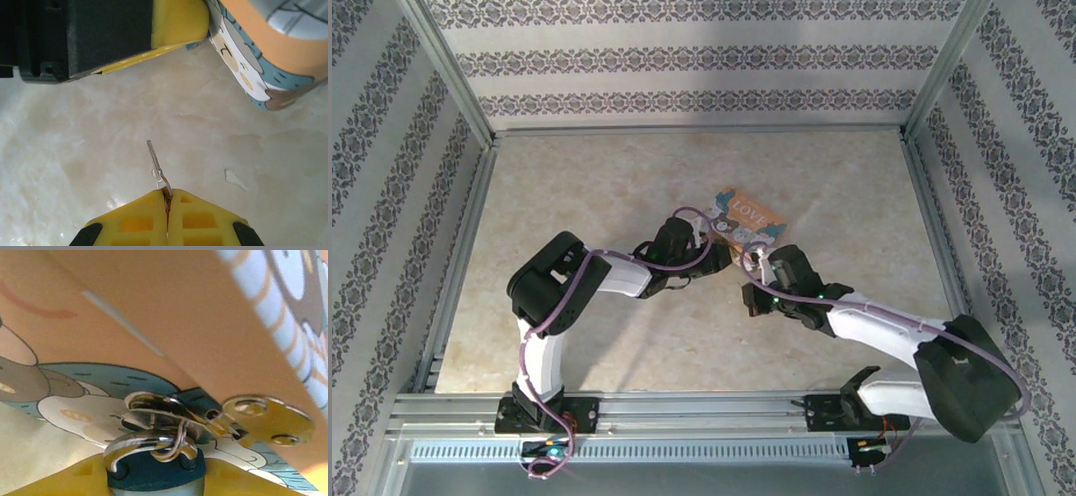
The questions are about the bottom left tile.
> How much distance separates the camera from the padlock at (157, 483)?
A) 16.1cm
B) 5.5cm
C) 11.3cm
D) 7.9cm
D) 7.9cm
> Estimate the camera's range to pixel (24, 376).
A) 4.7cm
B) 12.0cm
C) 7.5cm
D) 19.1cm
C) 7.5cm
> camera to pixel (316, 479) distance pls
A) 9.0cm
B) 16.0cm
A) 9.0cm
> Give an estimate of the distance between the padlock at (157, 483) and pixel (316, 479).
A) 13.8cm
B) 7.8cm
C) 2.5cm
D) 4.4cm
D) 4.4cm
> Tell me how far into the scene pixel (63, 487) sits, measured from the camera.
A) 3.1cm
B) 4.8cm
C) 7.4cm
C) 7.4cm
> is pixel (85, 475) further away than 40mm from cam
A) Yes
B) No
A) Yes
